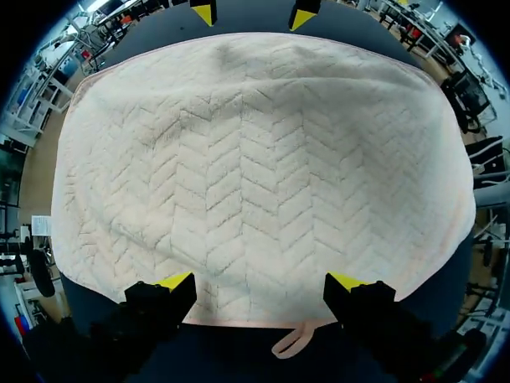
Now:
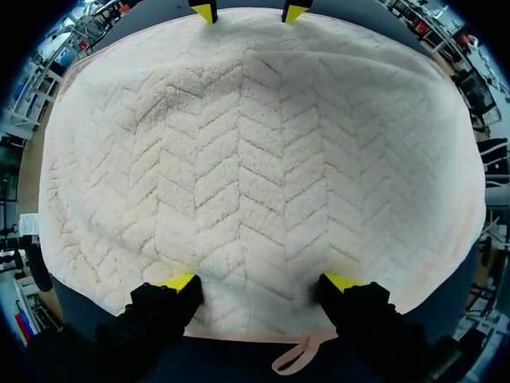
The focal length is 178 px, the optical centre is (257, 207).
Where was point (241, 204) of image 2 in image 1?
[243, 207]
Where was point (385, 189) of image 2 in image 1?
[364, 192]
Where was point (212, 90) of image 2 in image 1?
[218, 115]
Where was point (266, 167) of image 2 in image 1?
[263, 177]
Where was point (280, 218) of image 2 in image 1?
[275, 217]
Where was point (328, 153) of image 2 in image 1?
[312, 165]
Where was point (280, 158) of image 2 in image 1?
[274, 171]
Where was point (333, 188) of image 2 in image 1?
[317, 193]
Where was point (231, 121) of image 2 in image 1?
[234, 141]
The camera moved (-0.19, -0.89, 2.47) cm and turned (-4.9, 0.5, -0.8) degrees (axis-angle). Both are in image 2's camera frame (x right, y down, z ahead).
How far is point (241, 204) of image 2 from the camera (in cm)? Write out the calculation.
Match in image 1: (243, 207)
Lens distortion: small
Corrected for the turn = (243, 207) rotated by (4.9, -0.5, 0.8) degrees = (241, 192)
Disparity in y = 192 − 204 = -12 px
Pixels from centre = 192 − 207 = -15 px
Depth = (focal length × move down − pixels from centre × move ahead) / disparity = (178 × (-0.89) − (-15) × 2.47) / (-12) = (-158.42 − (-37.05)) / (-12) = -121.37 / (-12) = 10.1 cm
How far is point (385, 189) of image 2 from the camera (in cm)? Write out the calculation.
Match in image 1: (364, 192)
Lens distortion: too large to triangulate
Estimated depth ≈ 9.4 cm
